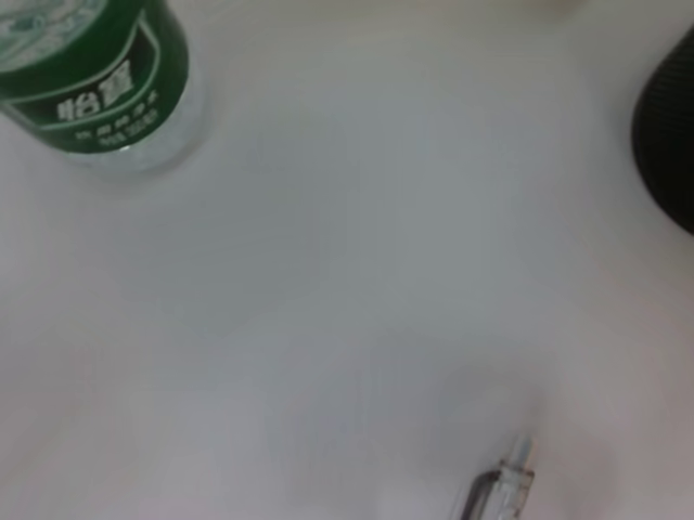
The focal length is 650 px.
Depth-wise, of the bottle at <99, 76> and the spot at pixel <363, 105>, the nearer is the bottle at <99, 76>.
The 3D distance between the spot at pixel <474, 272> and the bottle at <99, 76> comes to 0.125 m.
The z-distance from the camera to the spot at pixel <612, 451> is 0.203 m.
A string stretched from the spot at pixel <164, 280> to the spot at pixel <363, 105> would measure 0.090 m.
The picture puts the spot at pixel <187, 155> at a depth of 0.228 m.
